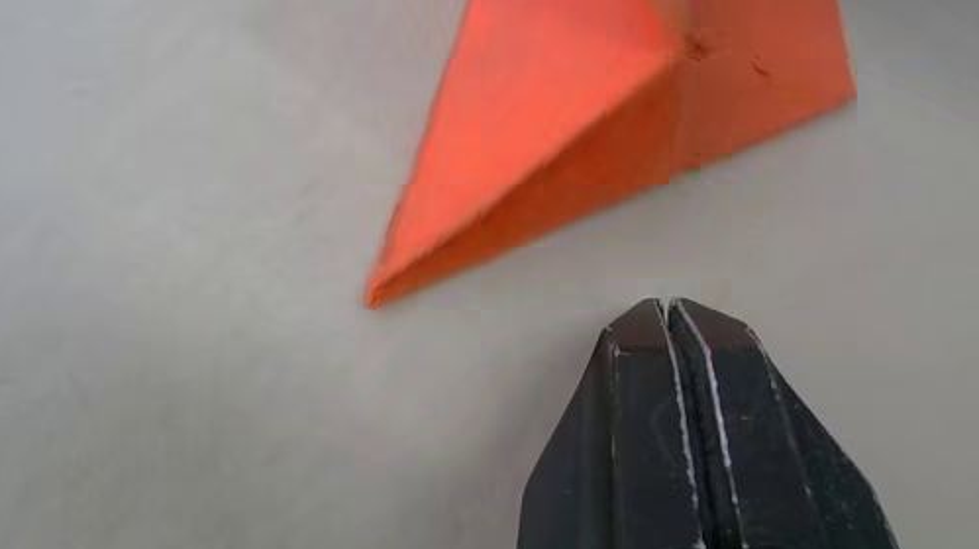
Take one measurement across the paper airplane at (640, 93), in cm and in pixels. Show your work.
Physical span ≈ 5.1 cm
Opposite edges: (460, 30), (765, 138)
Span in the image = √((765 − 460)² + (138 − 30)²) = 324 px
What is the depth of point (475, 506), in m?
0.087
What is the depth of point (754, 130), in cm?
12.4
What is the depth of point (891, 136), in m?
0.133
